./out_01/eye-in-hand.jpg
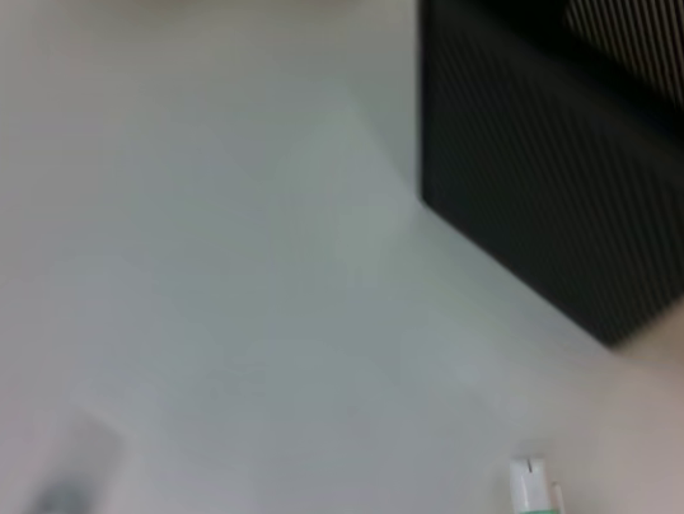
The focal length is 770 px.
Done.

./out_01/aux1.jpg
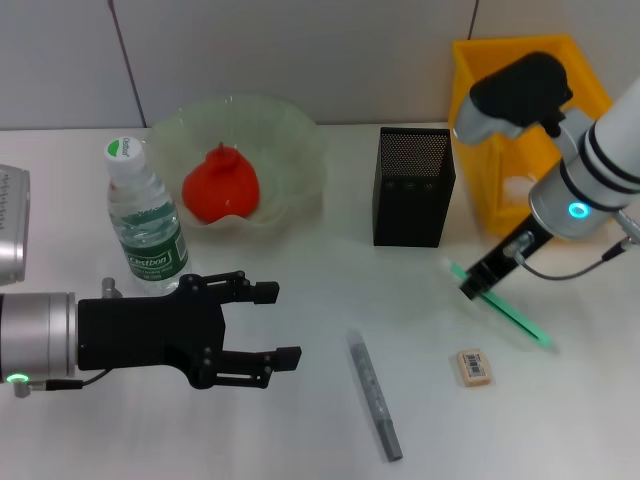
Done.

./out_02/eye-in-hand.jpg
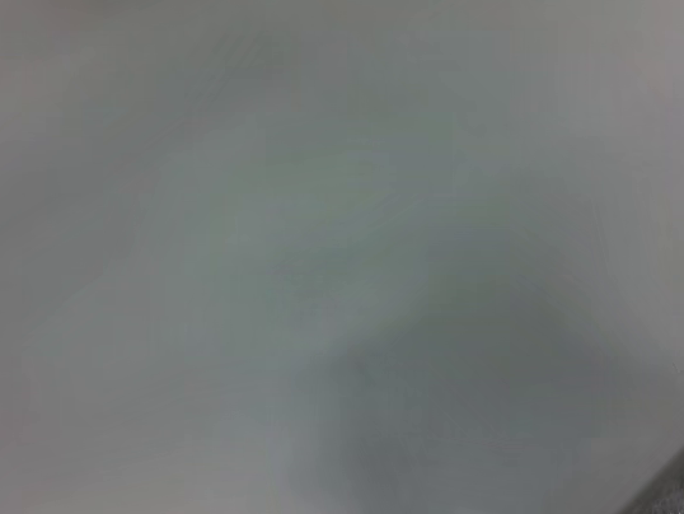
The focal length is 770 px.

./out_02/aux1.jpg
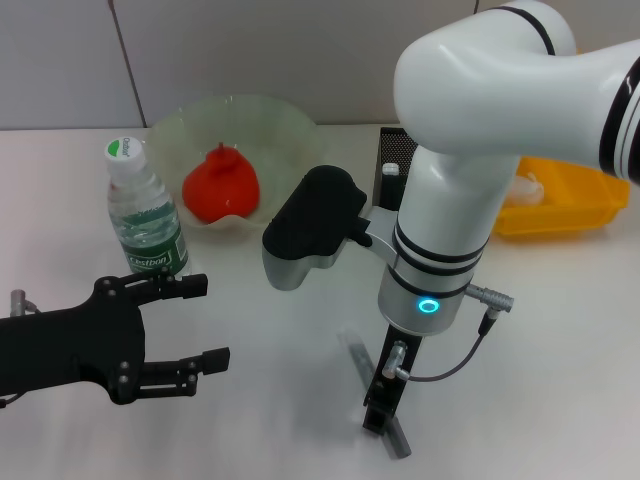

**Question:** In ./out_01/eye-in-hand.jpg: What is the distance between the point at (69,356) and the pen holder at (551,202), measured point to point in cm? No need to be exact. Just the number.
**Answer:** 15

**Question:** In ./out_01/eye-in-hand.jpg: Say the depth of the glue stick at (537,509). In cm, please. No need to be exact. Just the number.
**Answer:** 21

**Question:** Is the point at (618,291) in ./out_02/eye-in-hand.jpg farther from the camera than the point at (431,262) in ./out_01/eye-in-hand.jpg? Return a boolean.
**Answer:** false

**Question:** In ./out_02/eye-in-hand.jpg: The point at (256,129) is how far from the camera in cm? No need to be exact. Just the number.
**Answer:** 20

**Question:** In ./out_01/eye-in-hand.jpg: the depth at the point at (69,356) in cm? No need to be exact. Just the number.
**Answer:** 23

